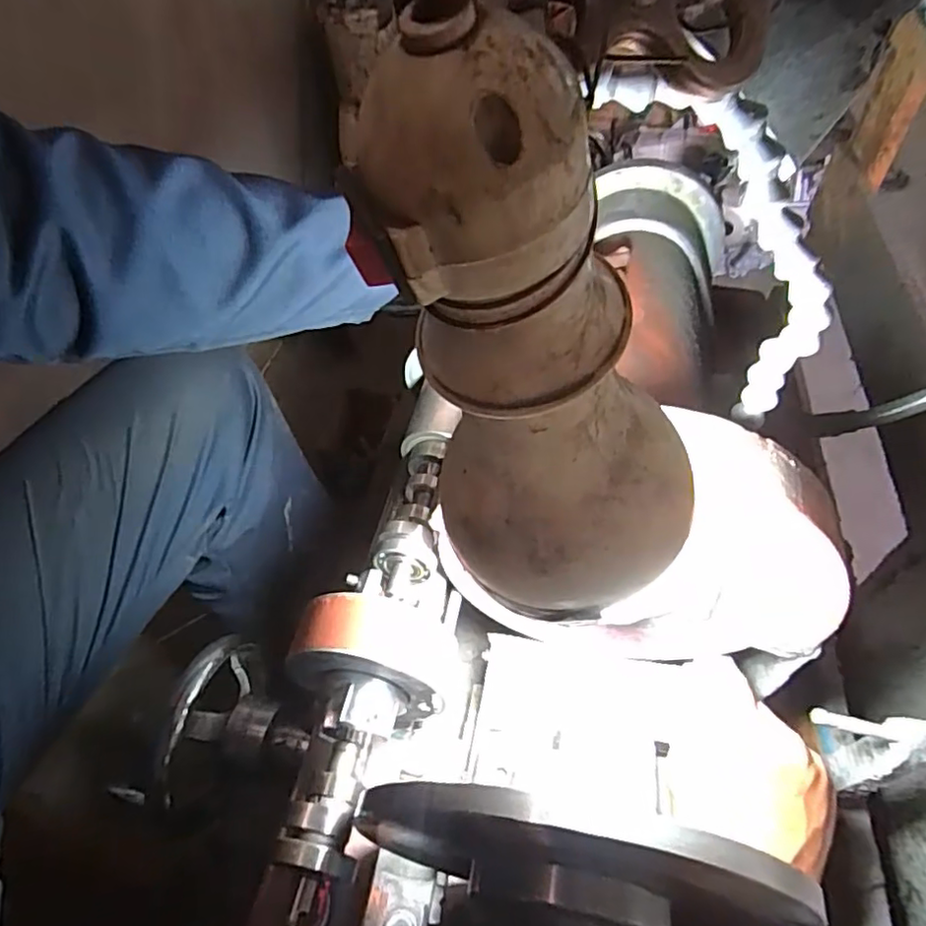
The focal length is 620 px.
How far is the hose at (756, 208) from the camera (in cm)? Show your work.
Endpoints: (604, 75), (761, 423)
Actual size ≈ 15.2 cm
Apparent size = √((761 − 604)² + (423 − 75)²) = 382 px
Distance = focal length × actual size ÷ apparent size = 620 × 15.2 ÷ 382 = 24.7 cm
